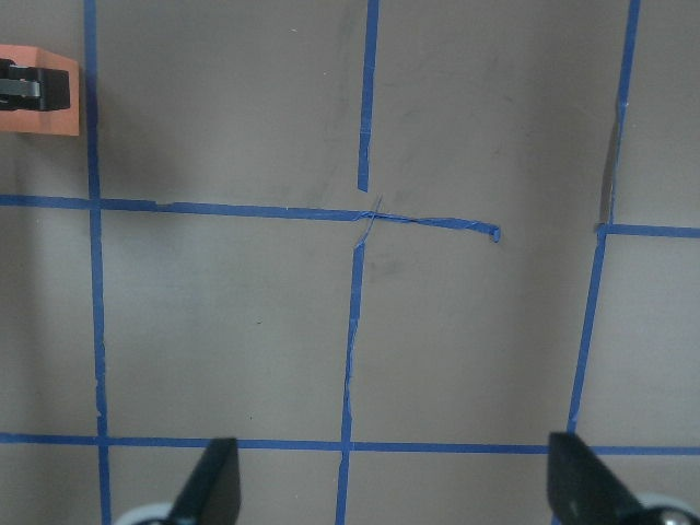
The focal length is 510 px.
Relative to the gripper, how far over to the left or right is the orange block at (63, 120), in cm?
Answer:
left 25.3
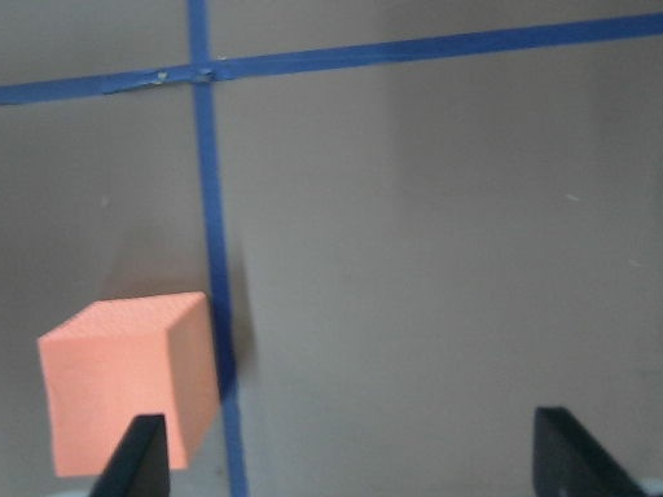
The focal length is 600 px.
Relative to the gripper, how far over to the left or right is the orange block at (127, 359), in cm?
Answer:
left 8.7
